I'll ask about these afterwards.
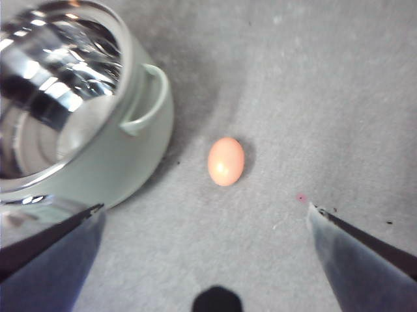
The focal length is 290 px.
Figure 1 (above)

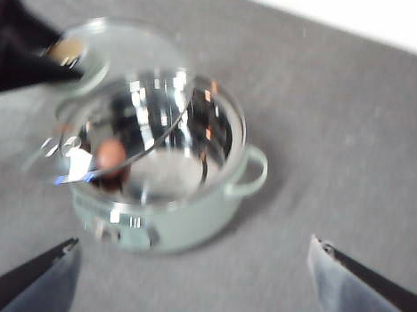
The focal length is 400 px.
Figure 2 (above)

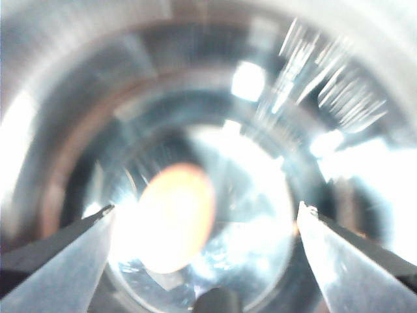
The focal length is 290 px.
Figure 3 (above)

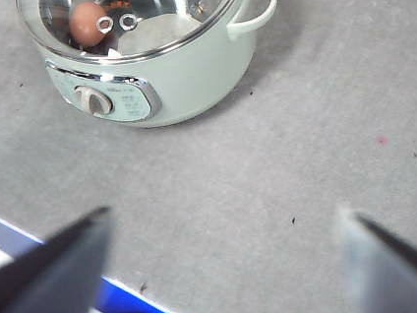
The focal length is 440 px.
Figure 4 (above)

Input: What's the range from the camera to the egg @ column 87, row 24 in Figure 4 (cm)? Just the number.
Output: 49.4
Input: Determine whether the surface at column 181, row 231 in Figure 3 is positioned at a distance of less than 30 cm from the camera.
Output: yes
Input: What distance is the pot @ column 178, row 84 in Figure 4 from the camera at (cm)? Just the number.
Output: 43.9
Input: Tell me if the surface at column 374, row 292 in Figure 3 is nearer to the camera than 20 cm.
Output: yes
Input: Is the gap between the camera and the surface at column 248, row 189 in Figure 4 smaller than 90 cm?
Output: yes
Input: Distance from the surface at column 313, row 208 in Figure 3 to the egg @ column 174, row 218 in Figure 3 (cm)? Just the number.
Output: 10.2
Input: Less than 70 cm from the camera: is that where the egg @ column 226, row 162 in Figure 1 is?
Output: yes
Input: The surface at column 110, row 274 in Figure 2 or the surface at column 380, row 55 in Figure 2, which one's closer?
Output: surface at column 110, row 274 in Figure 2
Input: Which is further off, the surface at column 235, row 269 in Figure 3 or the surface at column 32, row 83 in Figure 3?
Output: surface at column 235, row 269 in Figure 3
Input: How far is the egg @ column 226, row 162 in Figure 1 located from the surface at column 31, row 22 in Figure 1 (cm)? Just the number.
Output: 26.7
